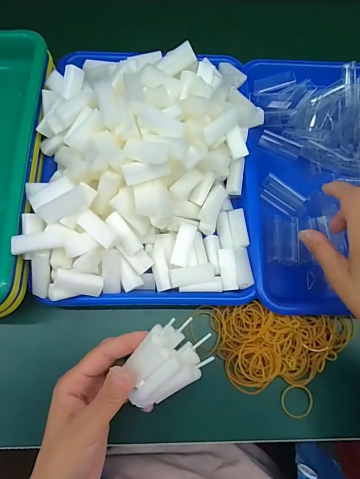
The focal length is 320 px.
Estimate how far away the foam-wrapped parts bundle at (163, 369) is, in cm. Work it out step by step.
Opposite edges: (130, 403), (210, 333)
Real size: about 8.4 cm
Size in the image = sqrt((210 - 130)^2 + (403 - 333)^2) = 106 px
Distance = focal length * real size / size in the image = 320 * 8.4 / 106 = 25.4 cm
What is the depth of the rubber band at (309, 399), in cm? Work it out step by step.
Opposite edges: (296, 385), (296, 419)
Real size: about 3.6 cm
Size in the image = 419 - 385 = 34 px
Distance = focal length * real size / size in the image = 320 * 3.6 / 34 = 33.9 cm
